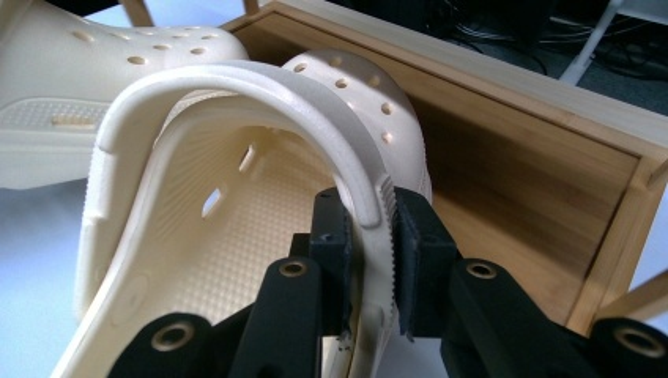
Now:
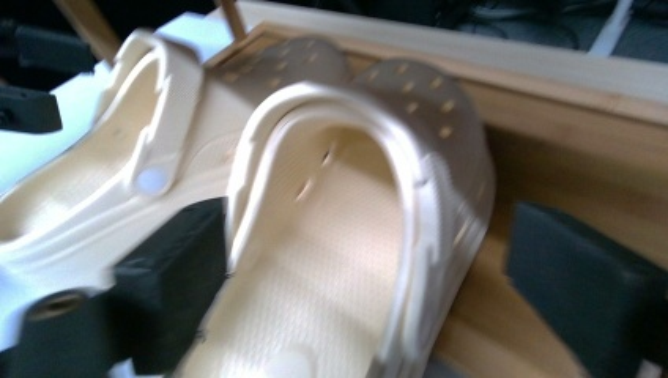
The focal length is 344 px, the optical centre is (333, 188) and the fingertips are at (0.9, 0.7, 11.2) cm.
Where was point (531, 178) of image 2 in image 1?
[497, 168]
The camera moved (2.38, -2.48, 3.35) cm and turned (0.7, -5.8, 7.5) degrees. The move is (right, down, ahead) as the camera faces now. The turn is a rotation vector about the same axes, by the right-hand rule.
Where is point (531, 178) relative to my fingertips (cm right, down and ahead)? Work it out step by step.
Match in image 1: (497, 168)
Lens distortion: small
With the camera's turn undone = (497, 168) rotated by (-0.7, 5.8, -7.5) degrees = (538, 146)
Disparity in y = 146 - 178 = -32 px
Pixels from centre = 146 - 188 = -42 px
Depth = (focal length × move down - pixels from centre × move ahead) / disparity = (344 × (-2.48) - (-42) × 3.35) / (-32) = (-853.12 - (-140.7)) / (-32) = -712.42 / (-32) = 22.3 cm
Right of the camera = (x - centre x) × depth / focal length = (531 - 333) × 22.3 / 344 = 12.8 cm
Down from the camera = (y - centre y) × depth / focal length = (178 - 188) × 22.3 / 344 = -0.6 cm
Offset = (right, down, depth) - fingertips = (12.8, -0.6, 22.3) - (0.9, 0.7, 11.2) = (11.9, -1.3, 11.1) cm
If I closed now, would that point be between the fingertips? no
